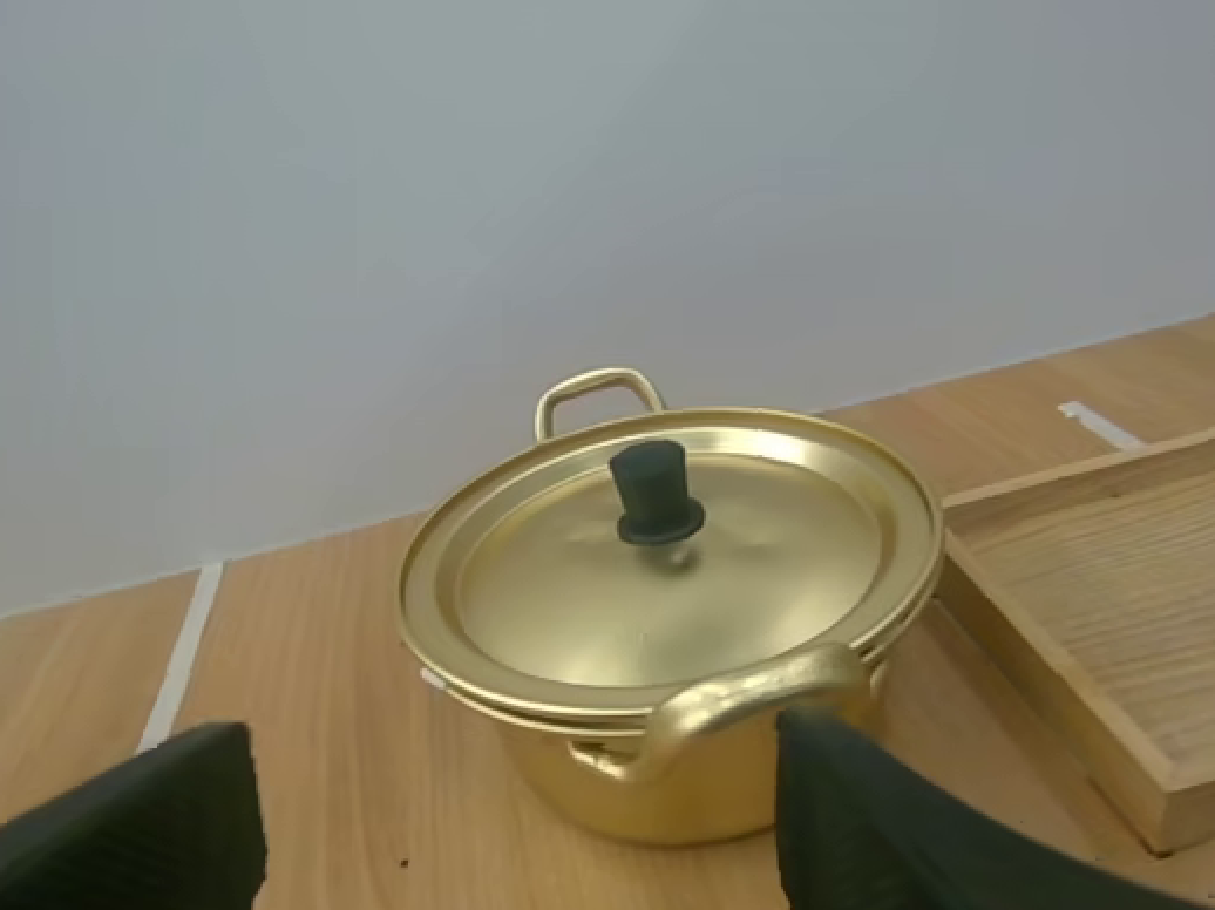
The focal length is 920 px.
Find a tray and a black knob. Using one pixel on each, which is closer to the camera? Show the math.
Tray: pixel (1162, 594), depth ≈ 32.2 cm
Black knob: pixel (662, 514), depth ≈ 27.9 cm
Compare the depths: 27.9 < 32.2
Closer to the camera: black knob
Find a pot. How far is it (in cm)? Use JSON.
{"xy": [662, 578], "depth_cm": 27.0}
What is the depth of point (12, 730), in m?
0.392
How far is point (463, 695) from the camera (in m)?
0.251
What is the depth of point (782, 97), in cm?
42.5
